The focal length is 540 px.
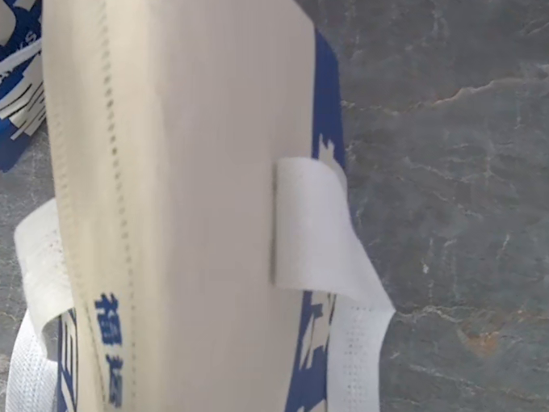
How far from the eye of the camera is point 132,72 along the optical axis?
0.078 m

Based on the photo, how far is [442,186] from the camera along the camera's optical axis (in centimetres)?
36.2

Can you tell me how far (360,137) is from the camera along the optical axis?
0.363m

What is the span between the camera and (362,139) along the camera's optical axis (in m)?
0.362

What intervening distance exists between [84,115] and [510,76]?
13.33 inches

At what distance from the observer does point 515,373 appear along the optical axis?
34.9 centimetres

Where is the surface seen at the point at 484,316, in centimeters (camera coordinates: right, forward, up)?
(11.1, 35.2, -6.1)

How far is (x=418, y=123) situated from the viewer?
0.367m

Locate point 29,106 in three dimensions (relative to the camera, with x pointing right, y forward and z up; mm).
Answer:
(-132, 279, 52)

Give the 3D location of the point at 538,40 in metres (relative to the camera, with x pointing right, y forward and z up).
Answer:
(0.139, 0.381, 0.084)

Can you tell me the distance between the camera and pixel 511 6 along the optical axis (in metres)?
0.383

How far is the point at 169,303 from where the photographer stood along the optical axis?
0.077m

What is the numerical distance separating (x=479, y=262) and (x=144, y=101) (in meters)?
0.310

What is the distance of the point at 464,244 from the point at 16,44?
0.267 metres

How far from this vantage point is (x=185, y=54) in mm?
86
